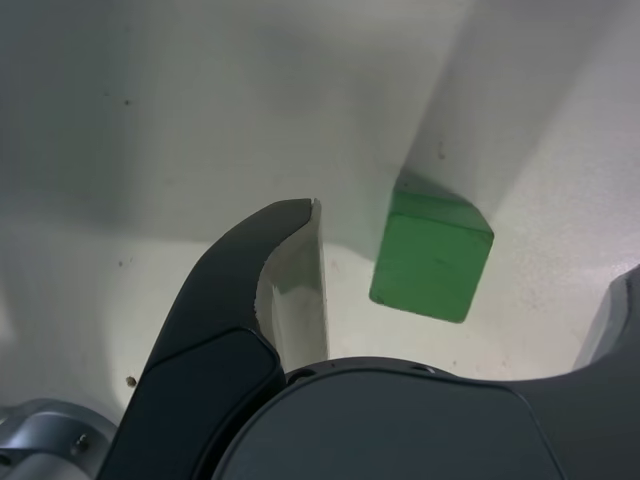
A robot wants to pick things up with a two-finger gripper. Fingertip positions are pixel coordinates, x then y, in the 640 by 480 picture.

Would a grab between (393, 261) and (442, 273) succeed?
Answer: No

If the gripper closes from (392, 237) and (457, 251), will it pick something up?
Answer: No

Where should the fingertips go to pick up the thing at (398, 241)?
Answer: [[357, 228], [494, 261]]

